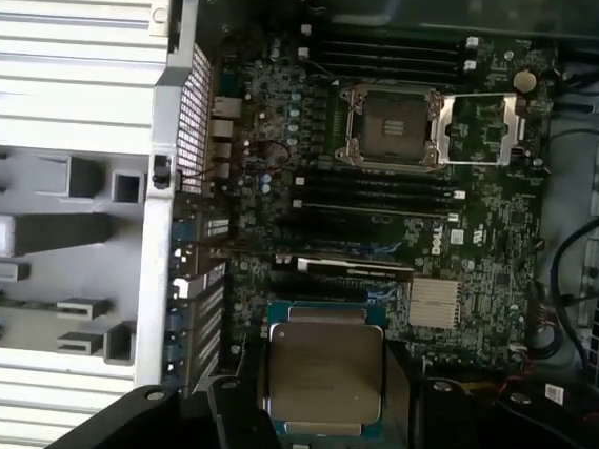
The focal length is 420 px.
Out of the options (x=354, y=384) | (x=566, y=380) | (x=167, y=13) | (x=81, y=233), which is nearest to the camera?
(x=354, y=384)

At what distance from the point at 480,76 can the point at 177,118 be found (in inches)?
11.21

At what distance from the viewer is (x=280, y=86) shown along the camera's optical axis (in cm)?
38.6

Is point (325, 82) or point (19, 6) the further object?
point (19, 6)

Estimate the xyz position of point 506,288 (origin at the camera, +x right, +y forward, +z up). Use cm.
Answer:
(19.3, 38.7, -6.0)

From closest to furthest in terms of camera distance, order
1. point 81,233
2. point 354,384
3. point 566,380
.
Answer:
1. point 354,384
2. point 81,233
3. point 566,380

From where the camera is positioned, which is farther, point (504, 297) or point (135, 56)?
point (135, 56)

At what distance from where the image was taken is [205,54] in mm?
332

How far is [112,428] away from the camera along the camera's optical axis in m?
0.086

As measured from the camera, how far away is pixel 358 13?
369 mm

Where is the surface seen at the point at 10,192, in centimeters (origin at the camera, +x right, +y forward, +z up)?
(-29.4, 41.4, 3.2)

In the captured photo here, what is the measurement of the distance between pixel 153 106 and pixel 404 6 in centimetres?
23.4

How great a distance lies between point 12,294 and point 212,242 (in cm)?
25.2

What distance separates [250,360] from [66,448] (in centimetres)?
6.3

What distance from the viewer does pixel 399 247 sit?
388 millimetres

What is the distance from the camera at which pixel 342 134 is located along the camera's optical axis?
38.5 centimetres

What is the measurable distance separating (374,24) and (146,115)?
0.772 feet

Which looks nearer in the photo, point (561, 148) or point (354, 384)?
point (354, 384)

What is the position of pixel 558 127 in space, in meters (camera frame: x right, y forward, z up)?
(0.246, 0.396, 0.092)

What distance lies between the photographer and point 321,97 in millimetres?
380

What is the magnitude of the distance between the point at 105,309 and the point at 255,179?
203 mm

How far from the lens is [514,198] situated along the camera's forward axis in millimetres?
385

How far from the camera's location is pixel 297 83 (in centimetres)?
38.5
